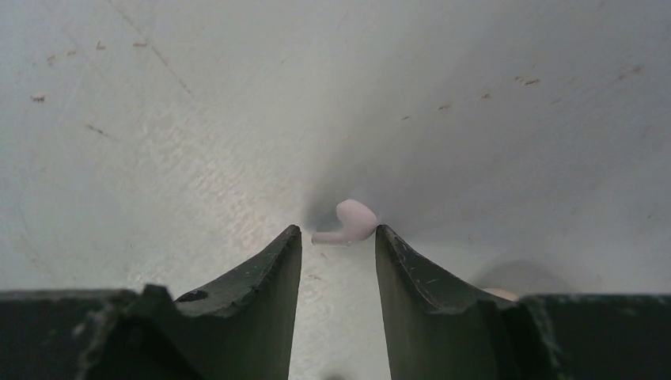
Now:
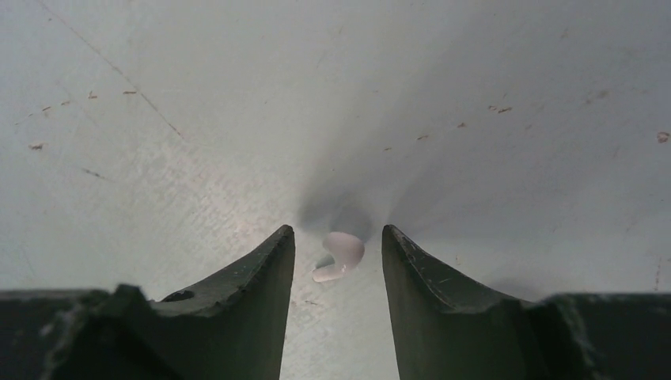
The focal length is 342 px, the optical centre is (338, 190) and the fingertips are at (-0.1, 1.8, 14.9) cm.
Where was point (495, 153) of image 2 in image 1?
[518, 128]
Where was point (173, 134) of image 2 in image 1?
[183, 92]
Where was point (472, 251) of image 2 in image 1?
[486, 231]
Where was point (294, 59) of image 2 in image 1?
[316, 16]
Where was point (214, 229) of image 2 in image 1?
[219, 194]
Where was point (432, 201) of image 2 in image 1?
[448, 175]
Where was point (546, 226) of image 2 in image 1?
[564, 207]
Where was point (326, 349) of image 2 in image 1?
[327, 327]
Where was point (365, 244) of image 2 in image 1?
[376, 217]
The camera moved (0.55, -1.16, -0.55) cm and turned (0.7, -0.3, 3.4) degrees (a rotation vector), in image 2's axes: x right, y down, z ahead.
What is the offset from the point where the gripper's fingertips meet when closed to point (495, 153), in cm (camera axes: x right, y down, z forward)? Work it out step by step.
In image 1: (518, 128)
Lens distortion: small
Corrected for the turn = (518, 128) rotated by (-0.7, 0.3, -3.4) degrees = (516, 122)
Shift in y = 122 - 153 = -31 px
Pixels from centre = 122 - 190 = -68 px
Depth = (focal length · move down - pixels from centre · move ahead) / shift = (342 · (-1.16) - (-68) · (-0.55)) / (-31) = (-396.72 - 37.4) / (-31) = -434.12 / (-31) = 14.0 cm
Right of the camera = (x - centre x) · depth / focal length = (495 - 338) · 14.0 / 342 = 6.4 cm
Down from the camera = (y - centre y) · depth / focal length = (153 - 190) · 14.0 / 342 = -1.5 cm
From the fingertips = (right, down, depth) - fingertips = (6.4, -1.5, 14.0) - (-0.1, 1.8, 14.9) = (6.5, -3.3, -0.9) cm
If I closed now, would that point be between the fingertips? no
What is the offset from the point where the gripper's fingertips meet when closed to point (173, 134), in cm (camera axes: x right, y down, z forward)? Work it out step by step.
In image 1: (183, 92)
Lens distortion: small
Corrected for the turn = (183, 92) rotated by (-0.7, 0.3, -3.4) degrees = (180, 106)
Shift in y = 106 - 134 = -28 px
Pixels from centre = 106 - 190 = -84 px
Depth = (focal length · move down - pixels from centre · move ahead) / shift = (342 · (-1.16) - (-84) · (-0.55)) / (-28) = (-396.72 - 46.2) / (-28) = -442.92 / (-28) = 15.8 cm
Right of the camera = (x - centre x) · depth / focal length = (173 - 338) · 15.8 / 342 = -7.6 cm
Down from the camera = (y - centre y) · depth / focal length = (134 - 190) · 15.8 / 342 = -2.6 cm
From the fingertips = (right, down, depth) - fingertips = (-7.6, -2.6, 15.8) - (-0.1, 1.8, 14.9) = (-7.5, -4.4, 0.9) cm
If I closed now, would that point be between the fingertips? no
